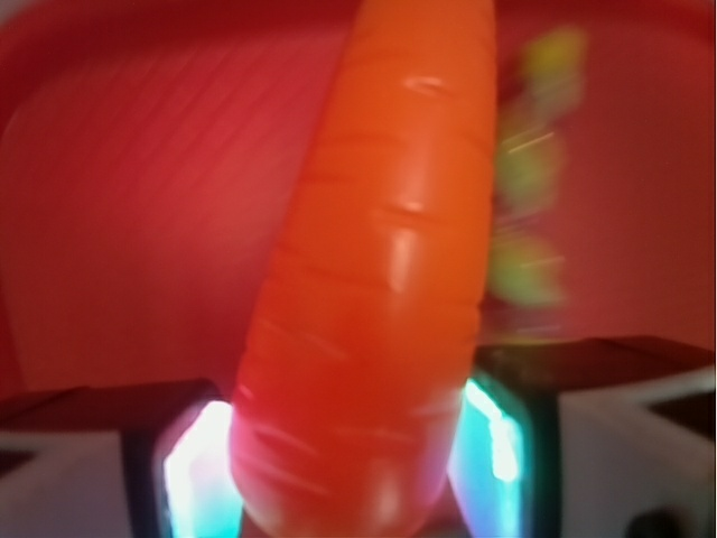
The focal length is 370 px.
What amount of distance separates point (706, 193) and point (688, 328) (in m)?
0.057

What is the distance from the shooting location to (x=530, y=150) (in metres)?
0.125

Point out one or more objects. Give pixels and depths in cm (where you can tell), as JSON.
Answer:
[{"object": "red tray", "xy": [124, 201], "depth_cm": 11.7}, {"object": "carrot", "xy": [376, 290]}]

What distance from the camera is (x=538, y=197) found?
128 mm

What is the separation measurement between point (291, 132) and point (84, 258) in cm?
8.0

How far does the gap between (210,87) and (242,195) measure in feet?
0.116

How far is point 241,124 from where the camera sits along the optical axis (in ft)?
0.384

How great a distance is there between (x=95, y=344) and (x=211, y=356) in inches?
1.54

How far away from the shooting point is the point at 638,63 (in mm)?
126

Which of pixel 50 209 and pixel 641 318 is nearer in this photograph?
pixel 50 209

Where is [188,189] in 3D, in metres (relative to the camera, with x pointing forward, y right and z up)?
(0.118, -0.049, 0.027)

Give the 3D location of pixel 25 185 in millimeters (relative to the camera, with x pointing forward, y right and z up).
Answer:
(113, -104, 29)

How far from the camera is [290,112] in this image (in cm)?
11.8

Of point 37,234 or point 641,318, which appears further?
point 641,318

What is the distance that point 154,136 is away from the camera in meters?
0.115

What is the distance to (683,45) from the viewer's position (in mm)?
126

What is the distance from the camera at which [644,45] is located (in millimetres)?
125
